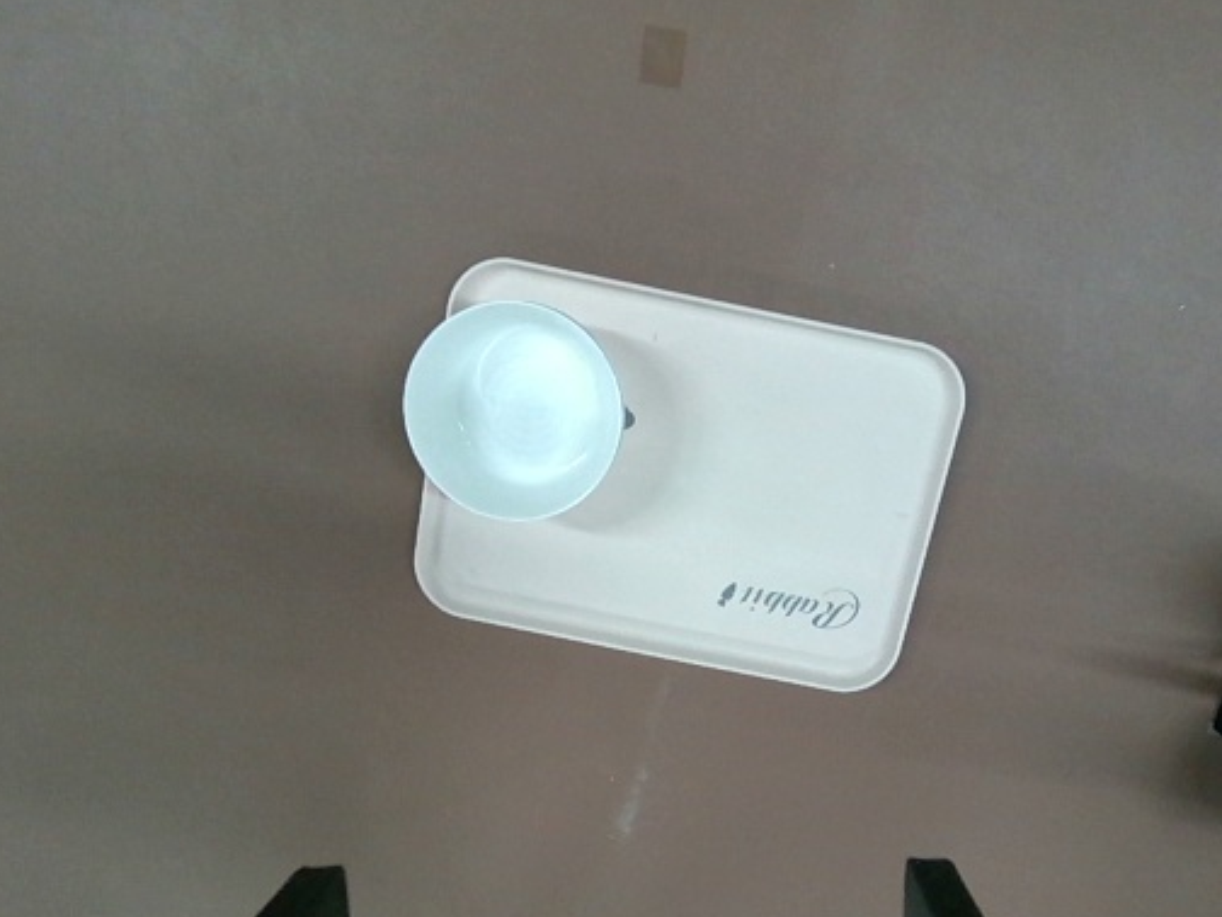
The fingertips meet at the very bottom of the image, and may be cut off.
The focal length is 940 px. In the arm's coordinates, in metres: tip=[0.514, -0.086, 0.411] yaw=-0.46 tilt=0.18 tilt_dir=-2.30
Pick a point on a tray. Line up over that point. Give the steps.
Tray: at (750, 539)
Spot straight below the gripper: (705, 452)
Gap right in the picture ≈ 0.026 m
Gap up in the picture ≈ -0.055 m
Picture right, in the arm's axes = (cos(yaw), sin(yaw)) = (cos(-0.46), sin(-0.46)) = (0.896, -0.444)
Picture up, in the arm's axes = (-sin(yaw), cos(yaw)) = (0.444, 0.896)
Move = gap right · picture right + gap up · picture up = 0.026 · (0.896, -0.444) + (-0.055) · (0.444, 0.896) = (-0.001, -0.061) m
Goal = tip + move = (0.514, -0.086) + (-0.001, -0.061) = (0.513, -0.147) m
Distance to move = √((-0.001)² + (-0.061)²) = 0.061 m
Already lined up (within 0.02 m)? 0.061 ≥ 0.02, so no
